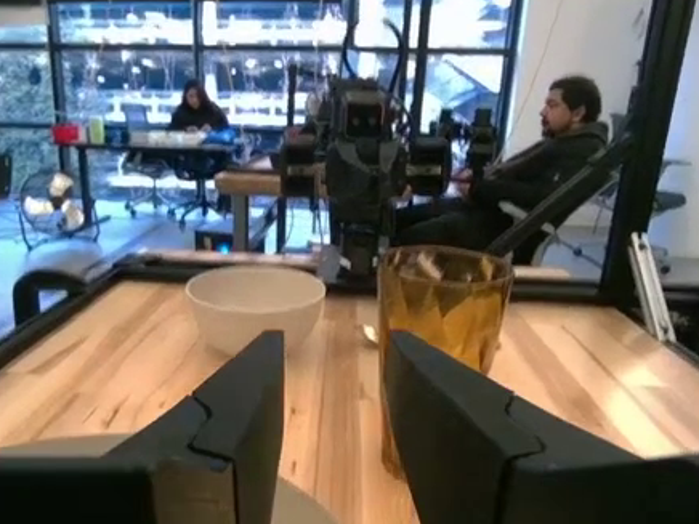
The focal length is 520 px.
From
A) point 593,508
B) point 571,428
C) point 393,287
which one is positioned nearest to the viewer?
point 593,508

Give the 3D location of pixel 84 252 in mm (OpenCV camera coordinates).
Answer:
(-1891, -69, 3501)

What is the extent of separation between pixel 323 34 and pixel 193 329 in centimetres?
411.2

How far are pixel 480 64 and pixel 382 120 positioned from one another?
12.968 feet

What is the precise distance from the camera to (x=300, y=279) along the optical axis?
61.8cm

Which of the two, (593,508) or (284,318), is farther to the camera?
(284,318)

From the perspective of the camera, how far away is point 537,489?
56mm

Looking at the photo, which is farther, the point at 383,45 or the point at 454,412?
the point at 383,45

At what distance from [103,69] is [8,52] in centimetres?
84.8

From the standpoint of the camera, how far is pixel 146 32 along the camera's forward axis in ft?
13.726

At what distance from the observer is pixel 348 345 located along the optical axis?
23.96 inches

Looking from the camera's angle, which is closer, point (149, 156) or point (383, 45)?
point (149, 156)

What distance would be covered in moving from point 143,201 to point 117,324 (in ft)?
13.539

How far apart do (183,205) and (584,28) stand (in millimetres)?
3380

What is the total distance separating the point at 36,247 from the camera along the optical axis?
3.702 meters

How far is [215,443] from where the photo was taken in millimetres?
59

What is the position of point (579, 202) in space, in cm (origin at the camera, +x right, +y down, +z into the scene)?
(32.0, -8.3, 76.8)

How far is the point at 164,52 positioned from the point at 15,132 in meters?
1.532

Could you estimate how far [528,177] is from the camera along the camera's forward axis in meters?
2.224

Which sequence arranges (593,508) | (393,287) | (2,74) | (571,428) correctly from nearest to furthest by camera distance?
(593,508) → (571,428) → (393,287) → (2,74)

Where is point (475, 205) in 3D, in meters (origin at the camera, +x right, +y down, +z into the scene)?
(0.528, -0.239, 2.293)

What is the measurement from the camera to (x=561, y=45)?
155.84 inches

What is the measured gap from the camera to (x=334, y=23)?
424.0 centimetres
